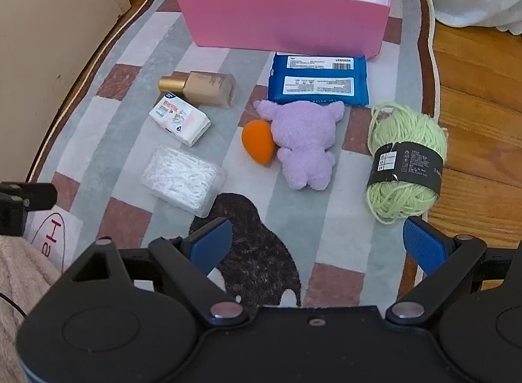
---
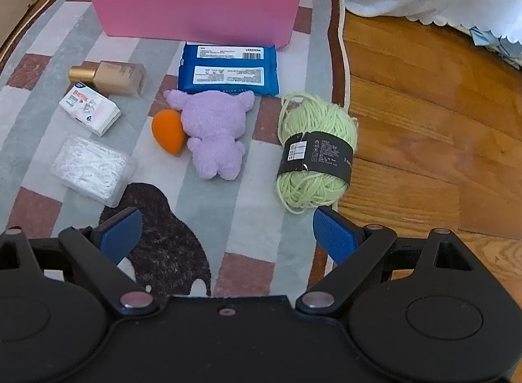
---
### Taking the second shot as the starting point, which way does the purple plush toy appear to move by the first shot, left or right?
Right

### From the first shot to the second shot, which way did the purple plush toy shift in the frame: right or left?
Left

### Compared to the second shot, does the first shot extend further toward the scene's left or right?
Left

